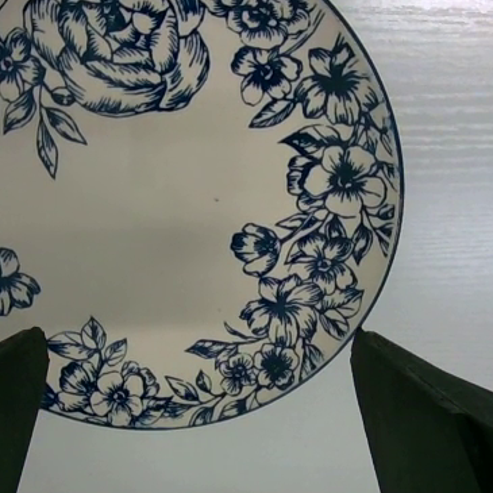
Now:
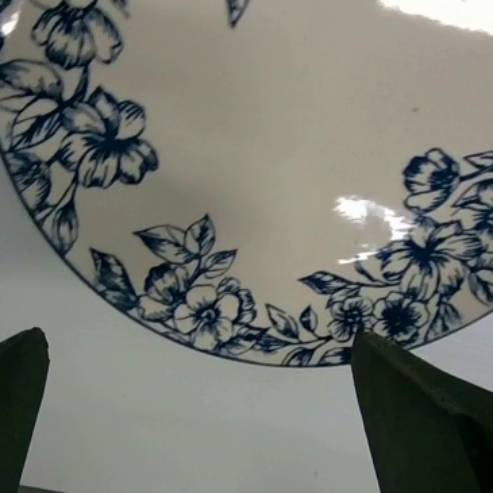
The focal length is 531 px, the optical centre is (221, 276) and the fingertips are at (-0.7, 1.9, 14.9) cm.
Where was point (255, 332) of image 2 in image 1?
[162, 402]
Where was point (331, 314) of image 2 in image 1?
[220, 373]
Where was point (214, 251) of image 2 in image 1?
[108, 344]
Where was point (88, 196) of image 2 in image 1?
out of view
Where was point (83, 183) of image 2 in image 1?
out of view
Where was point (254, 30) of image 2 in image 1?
[70, 175]
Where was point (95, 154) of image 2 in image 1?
out of view
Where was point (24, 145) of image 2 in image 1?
out of view
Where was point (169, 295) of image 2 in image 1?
[82, 386]
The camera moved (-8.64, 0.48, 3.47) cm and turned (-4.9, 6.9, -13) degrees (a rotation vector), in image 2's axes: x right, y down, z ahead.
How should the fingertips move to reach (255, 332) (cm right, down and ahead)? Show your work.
Same point in image 1: (162, 402)
Lens distortion: small
Corrected for the turn = (162, 402) rotated by (4.9, -6.9, 13) degrees = (76, 334)
Shift in x = 76 - 255 = -179 px
Pixels from centre = 76 - 221 = -145 px
Depth = (focal length * move right - pixels from centre * move ahead) / shift = (531 * (-8.64) - (-145) * 3.47) / (-179) = (-4587.84 - (-503.15)) / (-179) = -4084.69 / (-179) = 22.8 cm
Right of the camera = (x - centre x) * depth / focal length = (255 - 221) * 22.8 / 531 = 1.5 cm
Down from the camera = (y - centre y) * depth / focal length = (332 - 276) * 22.8 / 531 = 2.4 cm
Offset = (right, down, depth) - fingertips = (1.5, 2.4, 22.8) - (-0.7, 1.9, 14.9) = (2.2, 0.5, 7.9) cm
Would closing now pinch that exact spot? no
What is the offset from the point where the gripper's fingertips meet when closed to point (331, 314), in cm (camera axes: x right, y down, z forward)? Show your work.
Same point in image 1: (220, 373)
Lens distortion: small
Corrected for the turn = (220, 373) rotated by (4.9, -6.9, 13) degrees = (140, 318)
Shift in x = 140 - 331 = -191 px
Pixels from centre = 140 - 221 = -81 px
Depth = (focal length * move right - pixels from centre * move ahead) / shift = (531 * (-8.64) - (-81) * 3.47) / (-191) = (-4587.84 - (-281.07)) / (-191) = -4306.77 / (-191) = 22.5 cm
Right of the camera = (x - centre x) * depth / focal length = (331 - 221) * 22.5 / 531 = 4.7 cm
Down from the camera = (y - centre y) * depth / focal length = (314 - 276) * 22.5 / 531 = 1.6 cm
Offset = (right, down, depth) - fingertips = (4.7, 1.6, 22.5) - (-0.7, 1.9, 14.9) = (5.4, -0.3, 7.6) cm
Would closing now pinch that exact spot? no
